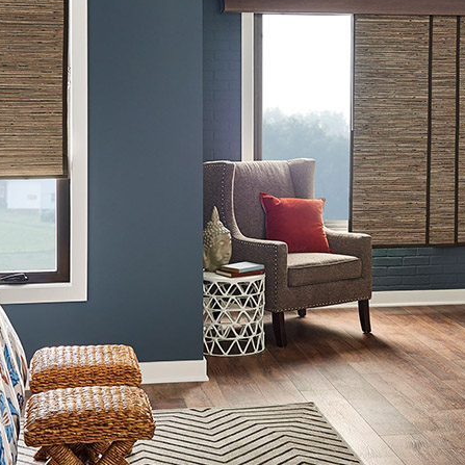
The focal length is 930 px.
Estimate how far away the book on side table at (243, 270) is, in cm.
525.8
